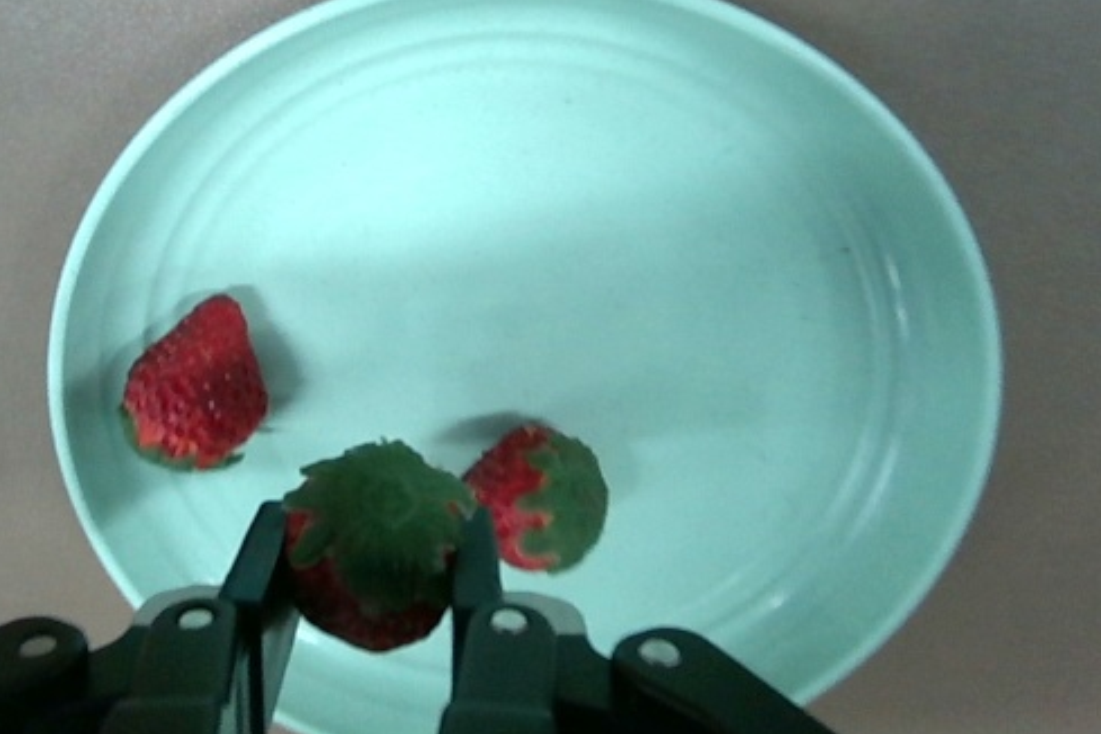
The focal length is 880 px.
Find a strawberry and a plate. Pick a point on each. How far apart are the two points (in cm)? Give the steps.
Strawberry: pixel (192, 404), depth ≈ 18.2 cm
Plate: pixel (579, 197), depth ≈ 18.7 cm
Gap in the image plane ≈ 9.3 cm
Depth gap = 18.7 − 18.2 = 0.5 cm
Distance = √(gap in the image plane² + depth gap²) = √(9.3² + 0.5²) = 9.3 cm
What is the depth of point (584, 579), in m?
0.222
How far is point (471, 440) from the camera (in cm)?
21.1
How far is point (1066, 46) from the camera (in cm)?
17.3
